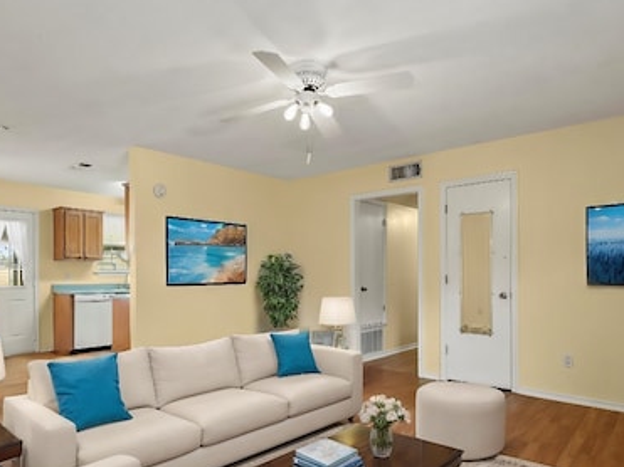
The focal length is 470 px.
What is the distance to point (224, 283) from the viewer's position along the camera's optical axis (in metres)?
5.80

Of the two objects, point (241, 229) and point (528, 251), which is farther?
point (241, 229)

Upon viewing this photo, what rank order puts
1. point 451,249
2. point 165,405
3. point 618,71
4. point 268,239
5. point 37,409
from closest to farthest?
point 37,409 < point 165,405 < point 618,71 < point 451,249 < point 268,239

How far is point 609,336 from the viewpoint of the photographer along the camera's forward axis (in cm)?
443

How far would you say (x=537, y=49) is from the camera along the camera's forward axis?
10.1 feet

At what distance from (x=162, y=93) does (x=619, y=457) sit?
4.10m

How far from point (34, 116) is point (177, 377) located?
8.53ft

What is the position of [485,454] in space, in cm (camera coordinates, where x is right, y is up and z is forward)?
(113, -147, 311)

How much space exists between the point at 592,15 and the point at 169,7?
2.23 meters

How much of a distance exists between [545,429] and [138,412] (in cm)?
312

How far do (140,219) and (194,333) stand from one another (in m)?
1.51

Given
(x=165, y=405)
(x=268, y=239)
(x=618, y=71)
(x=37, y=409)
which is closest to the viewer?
(x=37, y=409)

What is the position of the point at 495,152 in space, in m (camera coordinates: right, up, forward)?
(1.87, 0.82, 5.14)

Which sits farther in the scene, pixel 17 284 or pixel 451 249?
pixel 17 284

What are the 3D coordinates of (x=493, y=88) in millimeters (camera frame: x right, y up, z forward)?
(1309, 1049, 3671)

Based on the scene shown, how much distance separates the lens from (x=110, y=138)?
4.60 metres

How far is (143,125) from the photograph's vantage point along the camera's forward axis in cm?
425

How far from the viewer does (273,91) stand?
3595 millimetres

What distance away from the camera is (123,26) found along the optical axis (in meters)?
2.63

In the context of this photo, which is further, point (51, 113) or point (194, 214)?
point (194, 214)

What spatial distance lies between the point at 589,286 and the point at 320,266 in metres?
3.15

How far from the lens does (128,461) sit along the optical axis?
64.6 inches

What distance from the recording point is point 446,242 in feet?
17.7
